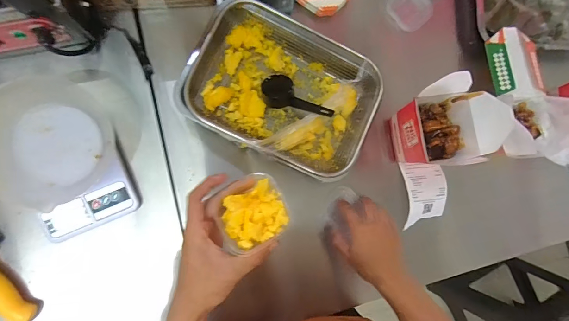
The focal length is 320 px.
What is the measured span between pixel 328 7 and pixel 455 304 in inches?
48.10

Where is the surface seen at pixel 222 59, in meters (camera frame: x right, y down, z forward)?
(-0.105, -0.171, 0.532)

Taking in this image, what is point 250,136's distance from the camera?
52.4cm

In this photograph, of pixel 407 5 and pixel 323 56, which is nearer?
pixel 323 56

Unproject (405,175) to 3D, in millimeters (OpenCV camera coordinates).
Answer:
(217, 27, 570)

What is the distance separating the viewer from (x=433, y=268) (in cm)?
95.4

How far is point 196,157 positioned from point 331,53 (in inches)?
16.43

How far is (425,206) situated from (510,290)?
1.21m

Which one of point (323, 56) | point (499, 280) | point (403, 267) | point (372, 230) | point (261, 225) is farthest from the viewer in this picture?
point (499, 280)

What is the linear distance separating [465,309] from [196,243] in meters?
1.26

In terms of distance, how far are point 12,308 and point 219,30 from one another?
50.9cm

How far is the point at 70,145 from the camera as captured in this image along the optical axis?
45.8 centimetres

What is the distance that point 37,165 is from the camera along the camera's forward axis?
1.428 ft

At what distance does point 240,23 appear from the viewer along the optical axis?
0.52 m

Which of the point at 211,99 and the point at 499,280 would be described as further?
the point at 499,280

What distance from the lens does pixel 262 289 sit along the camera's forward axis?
65.2cm

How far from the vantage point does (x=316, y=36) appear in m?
0.51

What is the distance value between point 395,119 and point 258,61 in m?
0.26

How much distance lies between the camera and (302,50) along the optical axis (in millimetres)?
552

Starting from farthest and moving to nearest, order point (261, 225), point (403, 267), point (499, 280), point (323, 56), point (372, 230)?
point (499, 280) → point (323, 56) → point (372, 230) → point (403, 267) → point (261, 225)

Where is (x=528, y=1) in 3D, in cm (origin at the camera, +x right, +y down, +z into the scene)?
(48.4, -31.6, 62.2)

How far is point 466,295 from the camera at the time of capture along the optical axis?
47.82 inches

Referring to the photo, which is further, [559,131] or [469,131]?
[559,131]
